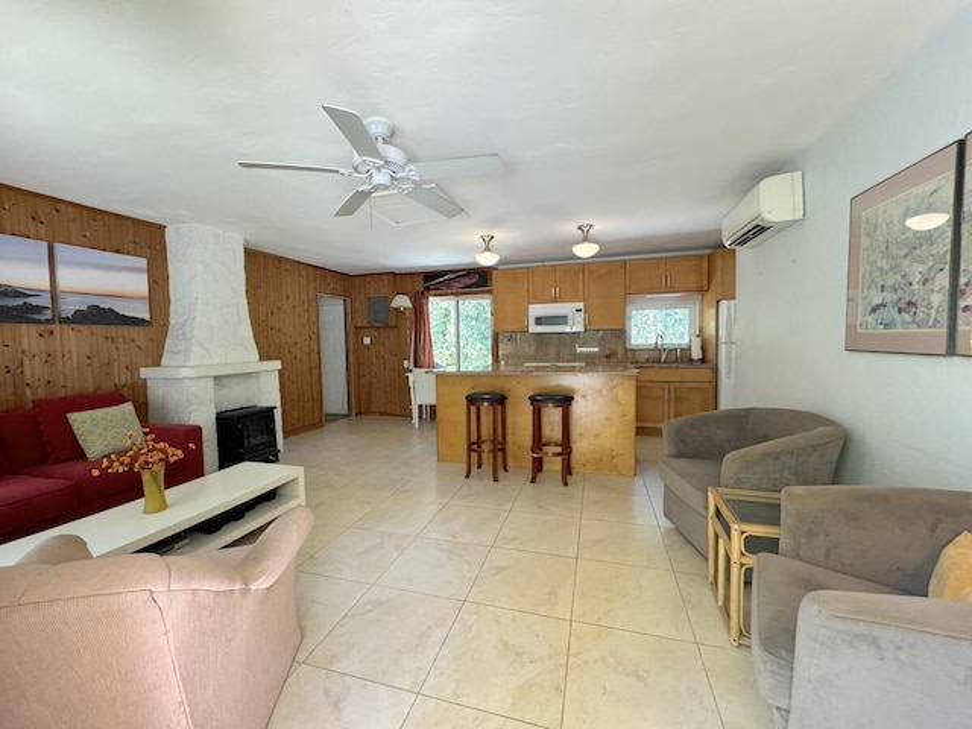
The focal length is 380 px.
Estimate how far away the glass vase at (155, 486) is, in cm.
201.2
